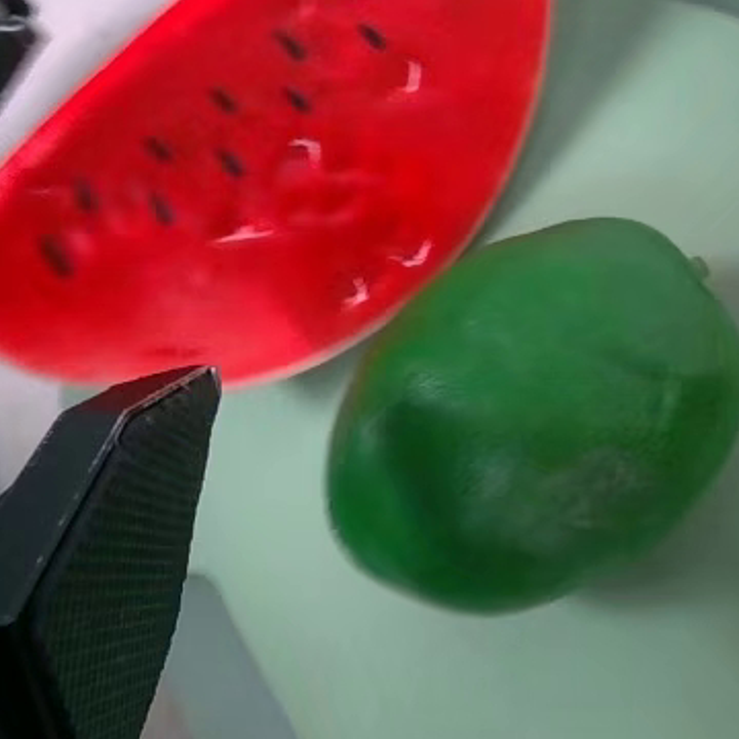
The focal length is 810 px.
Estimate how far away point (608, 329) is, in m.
0.114
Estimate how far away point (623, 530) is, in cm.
11.4
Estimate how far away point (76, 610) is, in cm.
6.2
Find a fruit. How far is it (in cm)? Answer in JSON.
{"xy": [553, 407], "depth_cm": 11.2}
